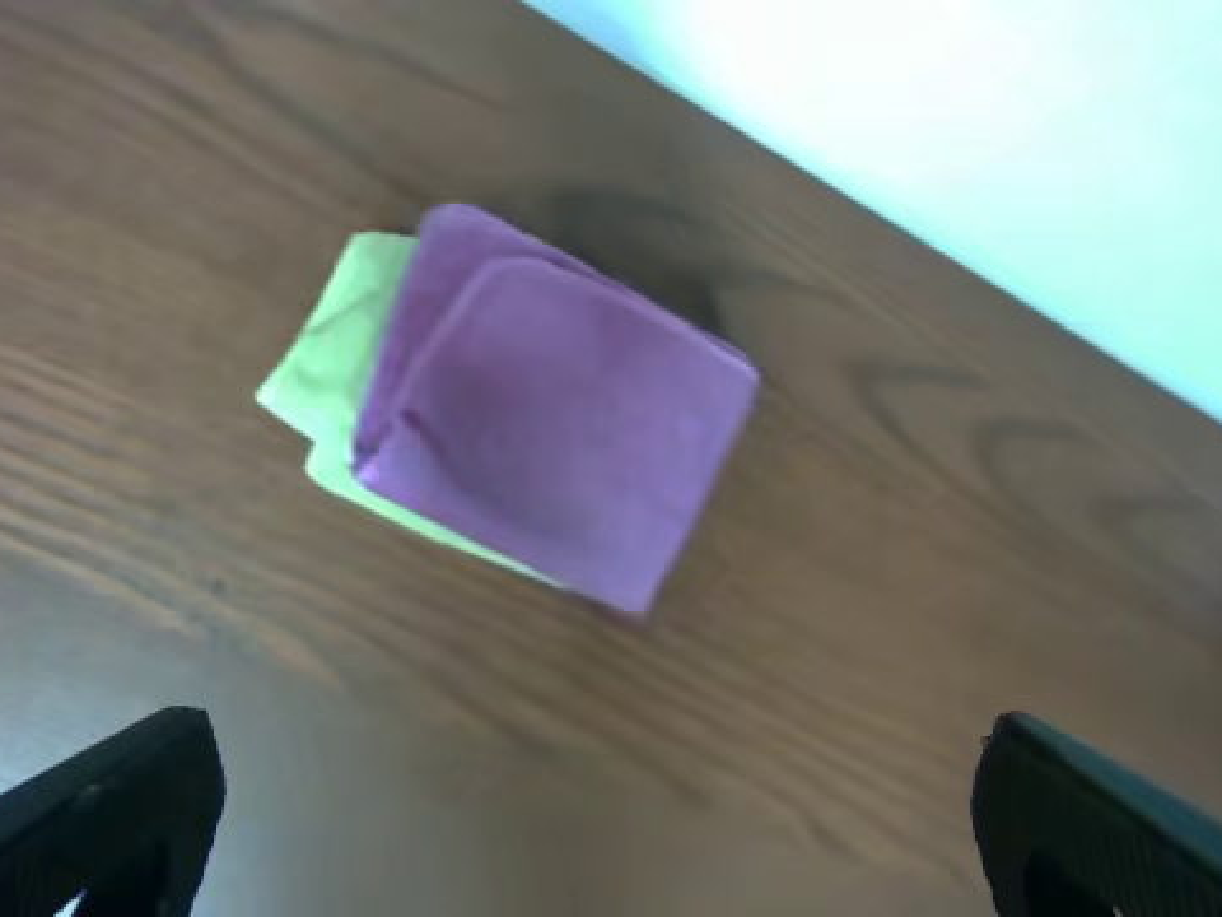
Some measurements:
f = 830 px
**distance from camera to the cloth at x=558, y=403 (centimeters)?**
Roughly 32.6 centimeters from the viewpoint.

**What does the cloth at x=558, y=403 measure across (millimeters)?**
145 millimeters wide.

